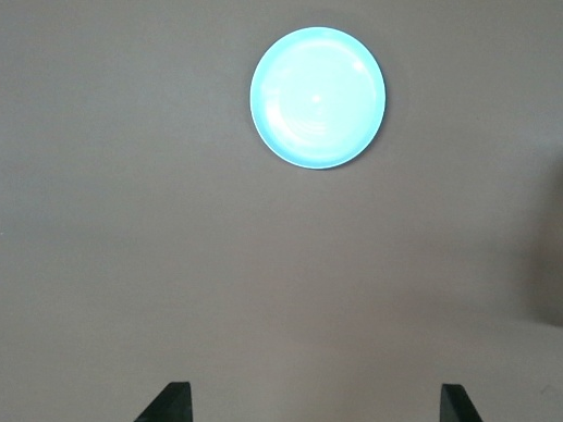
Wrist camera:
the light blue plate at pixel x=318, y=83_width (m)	0.184
